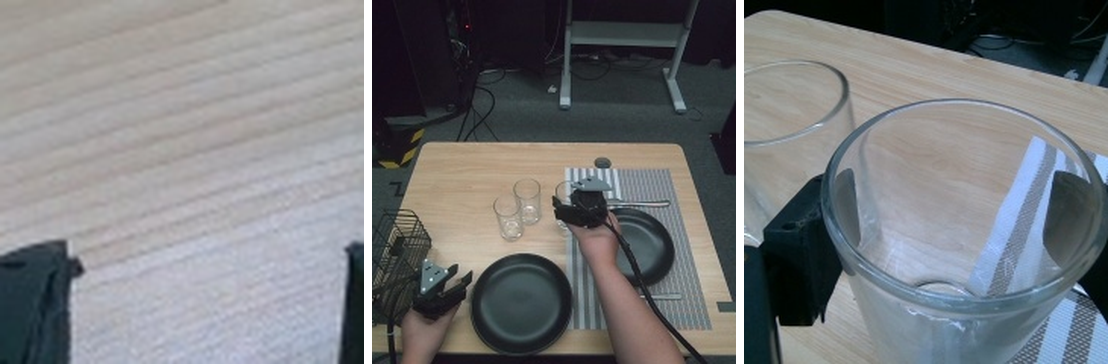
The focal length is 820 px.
In this image, the depth of the surface at 215,354 is roughly thirteen centimetres.
In camera coordinates, the surface at 47,65 has a depth of eighteen centimetres.
From the viewpoint of this photo, the surface at 24,54 is eighteen centimetres away.
Between the surface at 309,264 and the surface at 155,28, the more distant from the lens is the surface at 155,28.
Along the camera's viewing axis, the surface at 24,208 is fifteen centimetres out.
The surface at 118,189 has a depth from the camera of sixteen centimetres.
